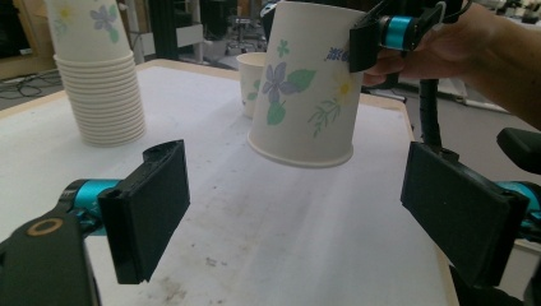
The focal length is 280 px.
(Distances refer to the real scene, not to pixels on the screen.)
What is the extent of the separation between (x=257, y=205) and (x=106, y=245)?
121 millimetres

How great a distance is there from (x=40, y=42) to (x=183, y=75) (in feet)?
8.397

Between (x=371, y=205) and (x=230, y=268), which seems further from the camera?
(x=371, y=205)

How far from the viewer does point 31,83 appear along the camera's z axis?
6.986ft

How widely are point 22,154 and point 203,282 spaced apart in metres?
0.253

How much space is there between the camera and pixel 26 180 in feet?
0.841

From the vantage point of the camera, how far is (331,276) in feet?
0.646

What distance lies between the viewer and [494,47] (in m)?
0.225

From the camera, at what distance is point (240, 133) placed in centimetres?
36.5

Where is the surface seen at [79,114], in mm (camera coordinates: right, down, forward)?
(-205, -41, 294)

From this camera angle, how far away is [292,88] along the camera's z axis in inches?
5.64

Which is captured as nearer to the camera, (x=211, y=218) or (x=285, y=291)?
(x=285, y=291)

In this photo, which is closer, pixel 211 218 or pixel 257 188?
pixel 211 218

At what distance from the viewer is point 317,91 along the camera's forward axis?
14.1 centimetres

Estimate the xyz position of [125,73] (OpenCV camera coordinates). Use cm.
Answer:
(-15.4, -8.4, 29.3)

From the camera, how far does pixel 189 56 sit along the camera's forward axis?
9.276ft

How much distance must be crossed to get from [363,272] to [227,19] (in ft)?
12.080

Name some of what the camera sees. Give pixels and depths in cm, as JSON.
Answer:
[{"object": "cup", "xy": [306, 82], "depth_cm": 14.0}]
